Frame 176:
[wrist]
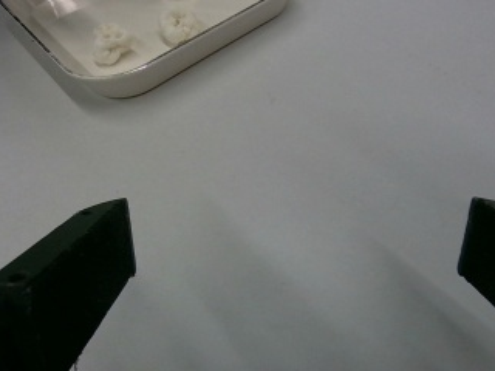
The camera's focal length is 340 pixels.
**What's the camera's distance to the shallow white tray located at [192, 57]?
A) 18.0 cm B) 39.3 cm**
A) 18.0 cm

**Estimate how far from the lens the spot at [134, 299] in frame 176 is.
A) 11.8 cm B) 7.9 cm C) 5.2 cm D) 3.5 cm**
A) 11.8 cm

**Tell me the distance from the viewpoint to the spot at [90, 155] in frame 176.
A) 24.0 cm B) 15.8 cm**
B) 15.8 cm

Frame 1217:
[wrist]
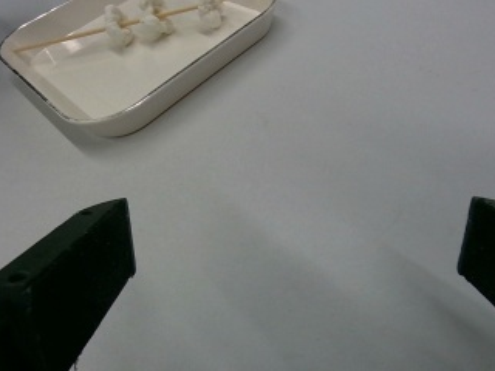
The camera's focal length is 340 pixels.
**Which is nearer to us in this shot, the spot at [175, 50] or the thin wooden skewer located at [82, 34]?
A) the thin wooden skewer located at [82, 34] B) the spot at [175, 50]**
B) the spot at [175, 50]

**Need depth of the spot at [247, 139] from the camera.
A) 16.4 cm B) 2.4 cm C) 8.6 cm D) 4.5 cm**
A) 16.4 cm

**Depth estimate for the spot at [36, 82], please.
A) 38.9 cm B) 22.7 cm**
B) 22.7 cm

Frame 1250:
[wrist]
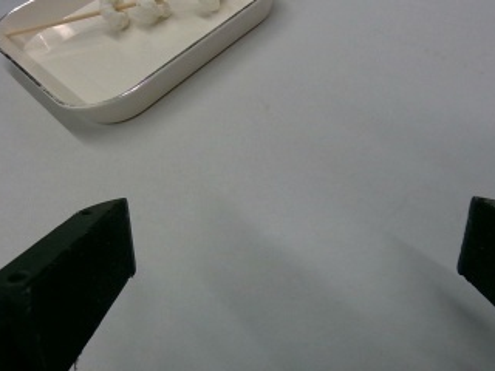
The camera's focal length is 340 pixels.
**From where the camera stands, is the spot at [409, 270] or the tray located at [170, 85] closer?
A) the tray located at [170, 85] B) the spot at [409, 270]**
B) the spot at [409, 270]

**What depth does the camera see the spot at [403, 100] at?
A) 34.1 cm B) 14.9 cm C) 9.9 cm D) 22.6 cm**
B) 14.9 cm

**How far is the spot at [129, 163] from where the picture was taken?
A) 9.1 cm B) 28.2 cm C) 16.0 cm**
C) 16.0 cm

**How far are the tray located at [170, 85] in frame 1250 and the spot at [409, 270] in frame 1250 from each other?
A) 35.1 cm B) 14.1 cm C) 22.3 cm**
B) 14.1 cm

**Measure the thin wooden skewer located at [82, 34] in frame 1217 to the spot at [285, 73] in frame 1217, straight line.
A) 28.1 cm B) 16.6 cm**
B) 16.6 cm

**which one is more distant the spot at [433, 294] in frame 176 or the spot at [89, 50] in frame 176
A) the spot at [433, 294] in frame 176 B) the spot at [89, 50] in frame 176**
B) the spot at [89, 50] in frame 176

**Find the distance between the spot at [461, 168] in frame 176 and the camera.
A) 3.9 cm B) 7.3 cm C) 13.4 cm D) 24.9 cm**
C) 13.4 cm

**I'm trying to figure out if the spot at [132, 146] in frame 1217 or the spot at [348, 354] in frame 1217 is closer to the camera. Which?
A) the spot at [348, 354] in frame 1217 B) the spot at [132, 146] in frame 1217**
A) the spot at [348, 354] in frame 1217

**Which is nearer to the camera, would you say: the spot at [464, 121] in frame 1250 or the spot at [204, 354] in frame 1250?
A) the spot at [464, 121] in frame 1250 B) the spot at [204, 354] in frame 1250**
B) the spot at [204, 354] in frame 1250

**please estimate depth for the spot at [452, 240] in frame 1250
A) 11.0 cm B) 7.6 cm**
A) 11.0 cm

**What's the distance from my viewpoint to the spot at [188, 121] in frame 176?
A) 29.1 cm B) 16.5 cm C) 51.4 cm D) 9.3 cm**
B) 16.5 cm

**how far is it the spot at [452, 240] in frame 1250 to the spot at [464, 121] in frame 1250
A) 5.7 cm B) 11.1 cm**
A) 5.7 cm

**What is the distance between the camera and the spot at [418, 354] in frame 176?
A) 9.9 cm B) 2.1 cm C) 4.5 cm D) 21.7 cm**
A) 9.9 cm

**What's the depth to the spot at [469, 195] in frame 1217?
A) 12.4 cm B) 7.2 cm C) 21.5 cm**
A) 12.4 cm

